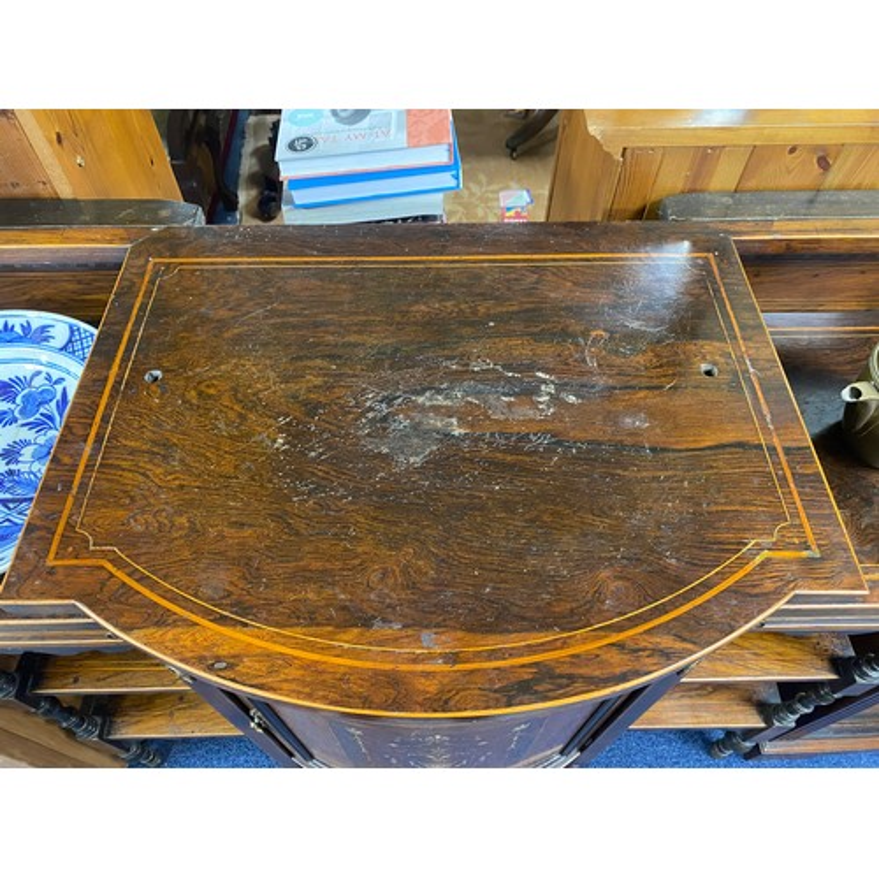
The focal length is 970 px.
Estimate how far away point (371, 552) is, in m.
0.834
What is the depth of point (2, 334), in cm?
105.2
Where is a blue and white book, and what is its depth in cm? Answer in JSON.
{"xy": [375, 185], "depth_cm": 139.7}
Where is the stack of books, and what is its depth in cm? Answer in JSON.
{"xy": [366, 164], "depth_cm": 135.6}
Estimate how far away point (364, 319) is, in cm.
94.0
